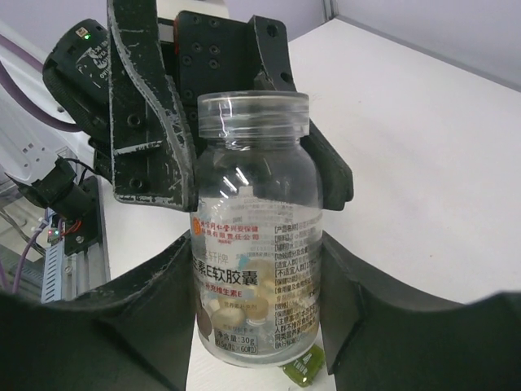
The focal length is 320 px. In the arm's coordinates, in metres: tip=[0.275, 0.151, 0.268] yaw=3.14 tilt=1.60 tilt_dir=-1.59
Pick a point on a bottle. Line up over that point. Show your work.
Bottle: at (256, 221)
Going straight down, the gripper lands at: (258, 235)
Offset right in the image ~ 0.013 m
Offset up in the image ~ -0.026 m, ignoring height (the point only appears above the landing spot because of the viewpoint)
Image right, in the arm's axes = (cos(yaw), sin(yaw)) = (cos(3.14), sin(3.14)) = (-1.000, 0.002)
Image up, in the arm's axes = (-sin(yaw), cos(yaw)) = (-0.002, -1.000)
Move = offset right * image right + offset up * image up = 0.013 * (-1.000, 0.002) + (-0.026) * (-0.002, -1.000) = (-0.013, 0.026) m
New position = tip + move = (0.275, 0.151) + (-0.013, 0.026) = (0.262, 0.177) m
Length of the move = sqrt((-0.013)**2 + 0.026**2) = 0.029 m
Lined up before moving (within 0.02 m)? 0.029 >= 0.02, so no
